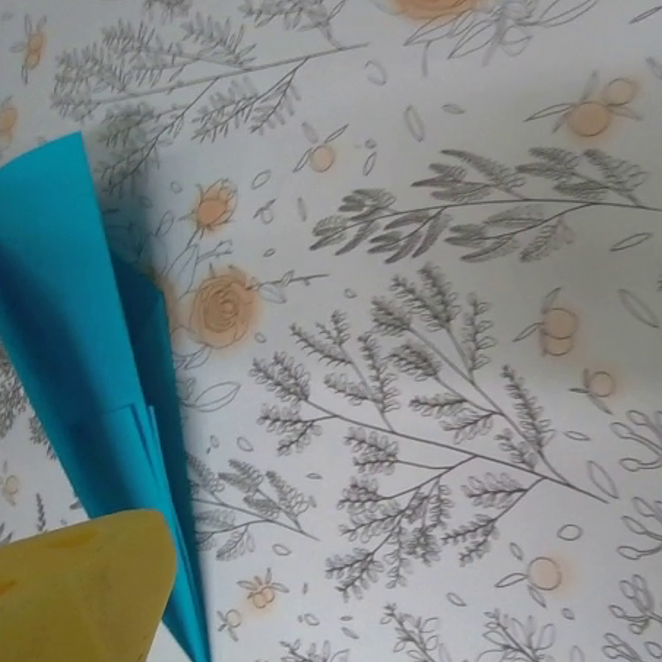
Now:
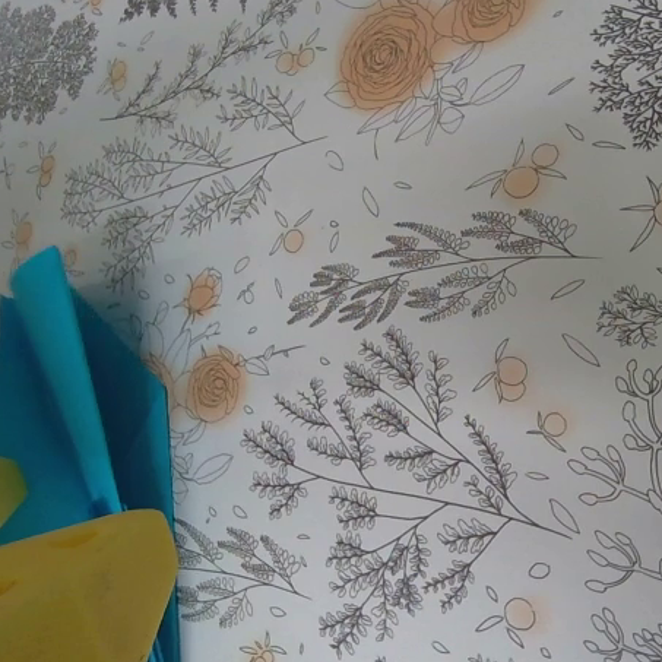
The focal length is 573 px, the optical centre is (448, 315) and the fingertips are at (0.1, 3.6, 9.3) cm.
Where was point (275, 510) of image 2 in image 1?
[284, 446]
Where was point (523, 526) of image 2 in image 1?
[557, 486]
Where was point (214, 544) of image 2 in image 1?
[214, 475]
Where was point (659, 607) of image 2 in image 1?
out of view
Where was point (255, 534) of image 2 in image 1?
[260, 468]
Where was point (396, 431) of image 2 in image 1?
[425, 376]
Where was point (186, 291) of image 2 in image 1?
[195, 203]
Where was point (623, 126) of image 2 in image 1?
out of view
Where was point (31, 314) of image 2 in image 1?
[31, 215]
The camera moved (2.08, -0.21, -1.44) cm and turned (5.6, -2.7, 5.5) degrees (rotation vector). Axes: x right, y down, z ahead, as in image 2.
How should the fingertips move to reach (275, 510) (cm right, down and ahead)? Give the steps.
Same point in image 1: (284, 446)
Lens distortion: small
With the camera's turn undone = (284, 446) rotated by (-5.6, 2.7, -5.5) degrees = (325, 519)
Shift in x = 325 - 275 = 50 px
Pixels from centre = 325 - 448 = -123 px
Depth = (focal length × move right - pixels from centre × move ahead) / shift = (573 × 2.08 - (-123) × (-1.44)) / 50 = (1191.84 - 177.12) / 50 = 1014.72 / 50 = 20.3 cm
Right of the camera = (x - centre x) × depth / focal length = (275 - 448) × 20.3 / 573 = -6.1 cm
Down from the camera = (y - centre y) × depth / focal length = (510 - 315) × 20.3 / 573 = 6.9 cm
From the fingertips = (right, down, depth) - fingertips = (-6.1, 6.9, 20.3) - (0.1, 3.6, 9.3) = (-6.2, 3.3, 11.0) cm
Would closing now pinch that exact spot? no
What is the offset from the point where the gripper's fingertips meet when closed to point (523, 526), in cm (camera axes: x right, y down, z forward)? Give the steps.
Same point in image 1: (557, 486)
Lens distortion: small
With the camera's turn undone = (557, 486) rotated by (-5.6, 2.7, -5.5) degrees = (609, 538)
Shift in x = 609 - 523 = 86 px
Pixels from centre = 609 - 448 = 161 px
Depth = (focal length × move right - pixels from centre × move ahead) / shift = (573 × 2.08 - 161 × (-1.44)) / 86 = (1191.84 - (-231.84)) / 86 = 1423.68 / 86 = 16.6 cm
Right of the camera = (x - centre x) × depth / focal length = (523 - 448) × 16.6 / 573 = 2.2 cm
Down from the camera = (y - centre y) × depth / focal length = (526 - 315) × 16.6 / 573 = 6.1 cm
From the fingertips = (right, down, depth) - fingertips = (2.2, 6.1, 16.6) - (0.1, 3.6, 9.3) = (2.1, 2.5, 7.3) cm
Would closing now pinch that exact spot? no
